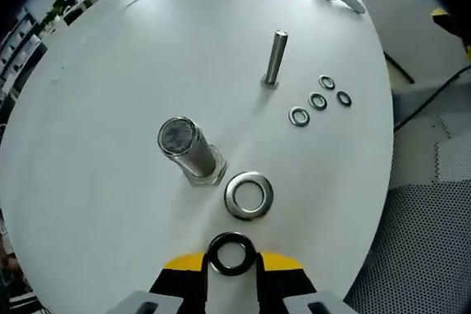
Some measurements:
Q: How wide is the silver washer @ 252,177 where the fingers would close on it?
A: Around 3.8cm
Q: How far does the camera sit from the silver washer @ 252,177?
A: Around 13.3cm
